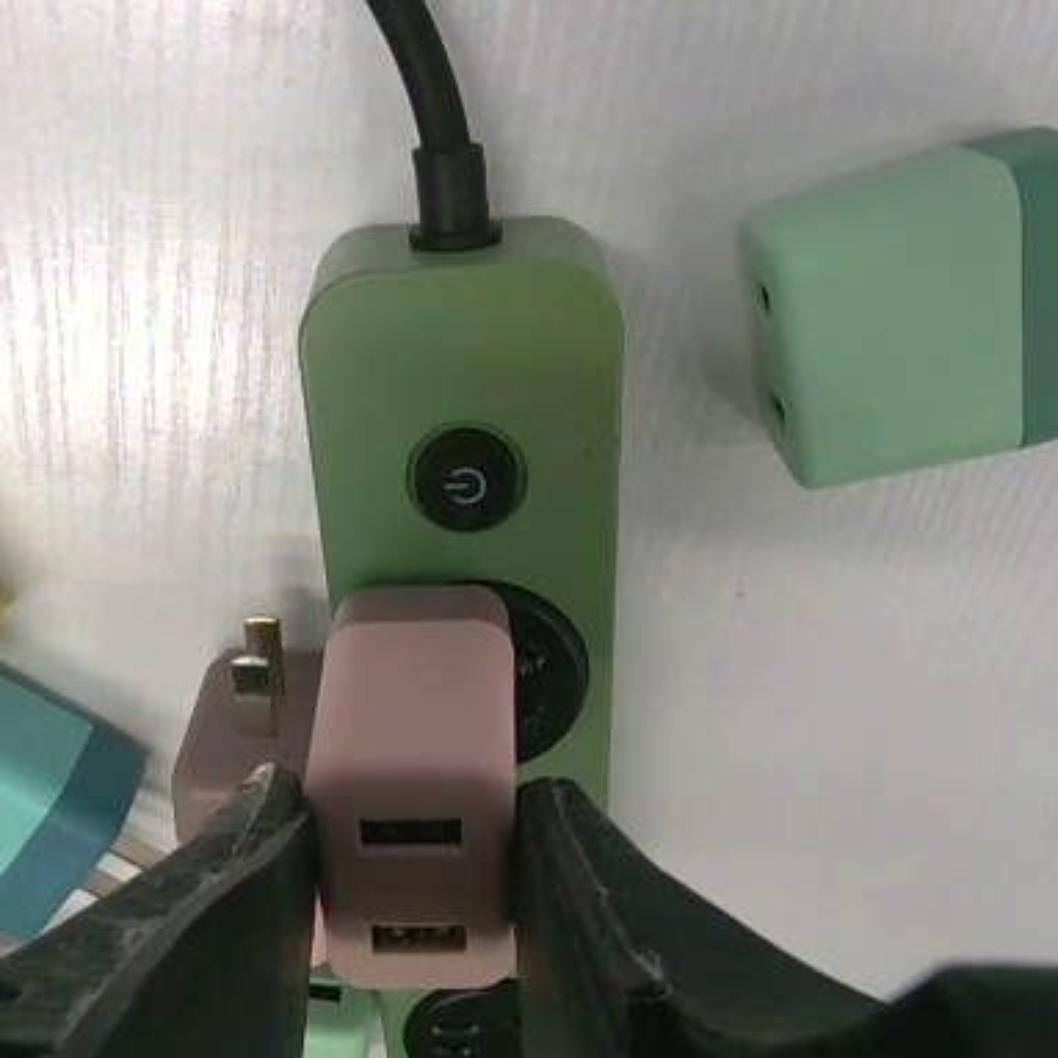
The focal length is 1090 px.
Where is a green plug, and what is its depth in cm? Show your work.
Location: (935, 302)
Endpoints: (954, 149), (1014, 449)
Span in the image = sqrt((1014 - 954)^2 + (449 - 149)^2) = 306 px
Physical span ≈ 4.3 cm
Distance = focal length * physical span / span in the image = 1090 * 4.3 / 306 = 15.3 cm
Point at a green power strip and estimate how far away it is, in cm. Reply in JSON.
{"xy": [457, 371], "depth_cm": 15.1}
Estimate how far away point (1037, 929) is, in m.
0.247
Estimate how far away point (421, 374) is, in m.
0.152
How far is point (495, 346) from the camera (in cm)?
15.0
